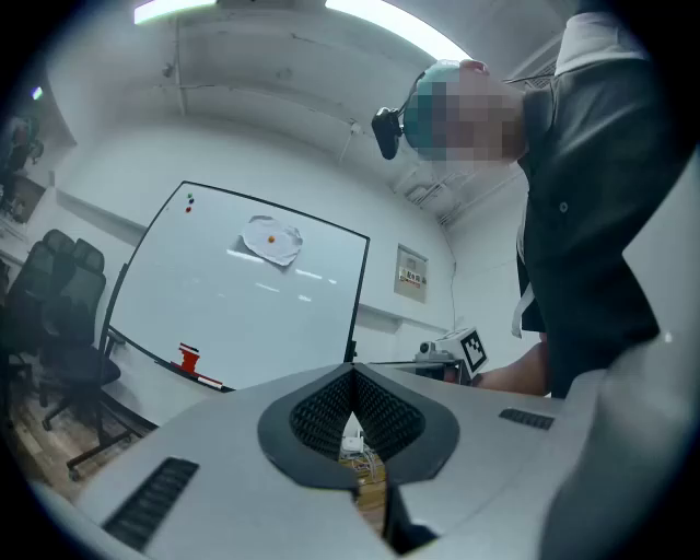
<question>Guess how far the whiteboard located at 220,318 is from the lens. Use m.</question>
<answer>0.561 m</answer>
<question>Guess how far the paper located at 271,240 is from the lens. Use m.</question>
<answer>0.722 m</answer>
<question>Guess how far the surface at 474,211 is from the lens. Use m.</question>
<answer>1.751 m</answer>
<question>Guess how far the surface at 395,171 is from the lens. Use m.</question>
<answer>1.701 m</answer>
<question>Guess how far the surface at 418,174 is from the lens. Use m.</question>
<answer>1.641 m</answer>
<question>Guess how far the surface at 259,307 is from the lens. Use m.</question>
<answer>0.630 m</answer>
